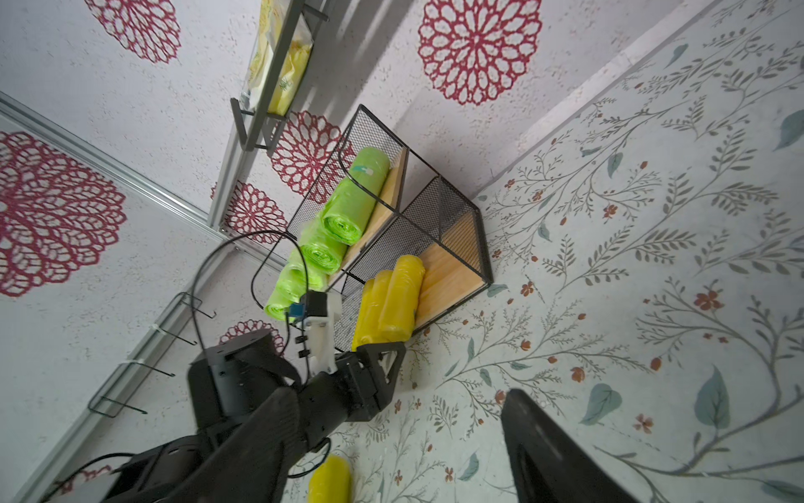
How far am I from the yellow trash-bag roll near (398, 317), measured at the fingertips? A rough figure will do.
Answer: Roughly 34cm.
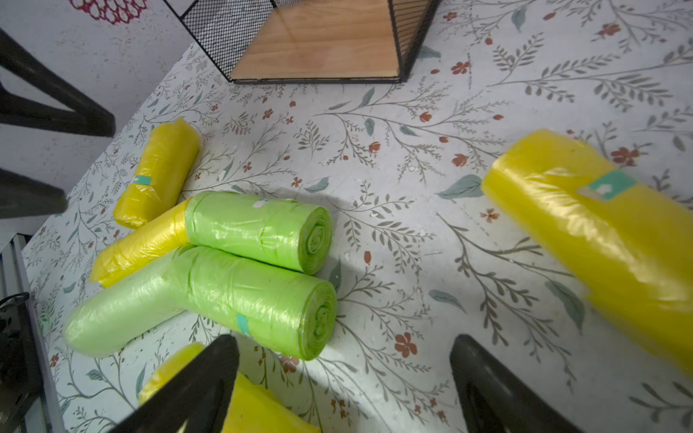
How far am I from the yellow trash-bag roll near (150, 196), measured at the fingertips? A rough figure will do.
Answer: Roughly 30cm.
